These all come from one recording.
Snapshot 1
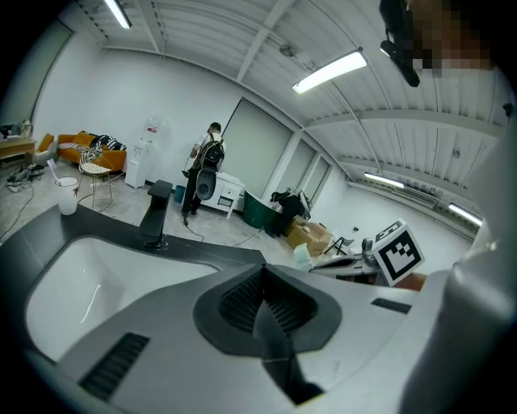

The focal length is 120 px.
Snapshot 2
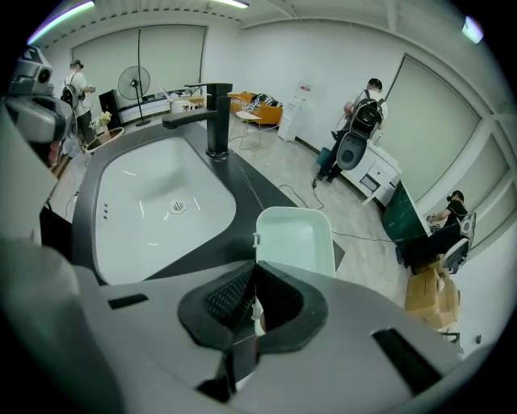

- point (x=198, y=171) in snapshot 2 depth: 1 foot
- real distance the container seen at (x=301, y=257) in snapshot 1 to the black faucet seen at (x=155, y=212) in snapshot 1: 1 foot
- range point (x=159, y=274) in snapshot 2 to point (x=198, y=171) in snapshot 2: 1 foot
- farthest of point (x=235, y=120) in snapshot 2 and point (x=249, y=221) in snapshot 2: point (x=235, y=120) in snapshot 2
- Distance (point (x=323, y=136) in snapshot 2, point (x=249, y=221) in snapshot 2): 9 feet
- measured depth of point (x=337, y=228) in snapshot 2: 4 feet
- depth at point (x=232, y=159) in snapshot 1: 9 feet
